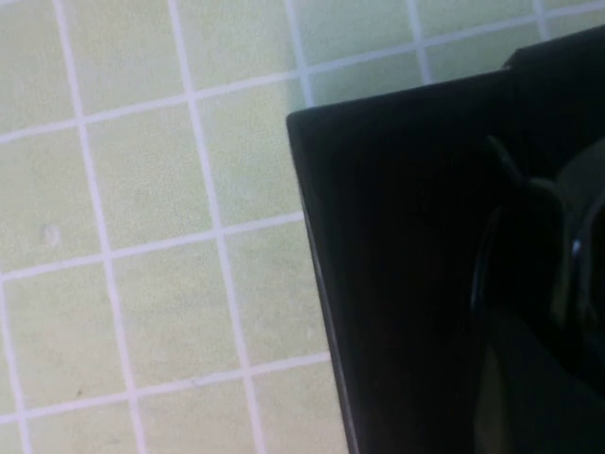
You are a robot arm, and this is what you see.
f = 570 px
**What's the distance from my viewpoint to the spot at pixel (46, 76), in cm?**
20.3 cm

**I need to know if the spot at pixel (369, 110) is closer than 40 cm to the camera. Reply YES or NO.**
YES

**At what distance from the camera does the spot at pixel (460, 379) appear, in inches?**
6.2 in

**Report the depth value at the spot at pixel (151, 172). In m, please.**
0.200 m

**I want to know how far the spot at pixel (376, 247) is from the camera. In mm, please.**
159 mm

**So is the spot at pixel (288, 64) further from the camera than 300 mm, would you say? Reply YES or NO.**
NO

